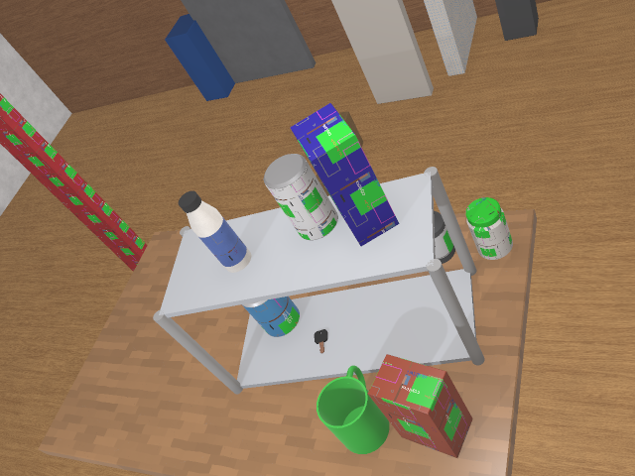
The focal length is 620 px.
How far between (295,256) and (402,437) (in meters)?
0.321

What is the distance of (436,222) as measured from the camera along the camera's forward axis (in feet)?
3.468

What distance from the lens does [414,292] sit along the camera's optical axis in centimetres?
108.7

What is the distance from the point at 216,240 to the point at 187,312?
0.434ft

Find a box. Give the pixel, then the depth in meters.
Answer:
(422, 405), 0.792 meters

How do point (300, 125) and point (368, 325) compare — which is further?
point (368, 325)

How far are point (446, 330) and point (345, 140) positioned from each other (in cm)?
41.5

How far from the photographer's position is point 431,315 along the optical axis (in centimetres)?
104.2

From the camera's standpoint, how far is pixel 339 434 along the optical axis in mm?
901

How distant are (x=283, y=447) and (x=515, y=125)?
2.002 metres

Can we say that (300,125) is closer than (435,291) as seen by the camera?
Yes

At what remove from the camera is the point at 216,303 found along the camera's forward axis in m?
0.918

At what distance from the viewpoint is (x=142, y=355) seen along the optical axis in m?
1.285

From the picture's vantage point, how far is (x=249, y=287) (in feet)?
2.991

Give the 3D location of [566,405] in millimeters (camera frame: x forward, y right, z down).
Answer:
(1795, 722, 485)

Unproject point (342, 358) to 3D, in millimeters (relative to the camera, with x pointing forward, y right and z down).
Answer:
(1061, 43, 207)

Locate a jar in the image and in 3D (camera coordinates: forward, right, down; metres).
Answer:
[489,228], at (1.010, 0.281, -0.015)

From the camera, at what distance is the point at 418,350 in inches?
39.75

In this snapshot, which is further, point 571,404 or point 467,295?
point 571,404

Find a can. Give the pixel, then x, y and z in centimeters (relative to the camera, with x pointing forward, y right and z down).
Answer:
[301, 196], at (85.0, -2.2, -5.7)

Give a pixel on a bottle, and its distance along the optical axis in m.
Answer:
(215,232), 0.884 m
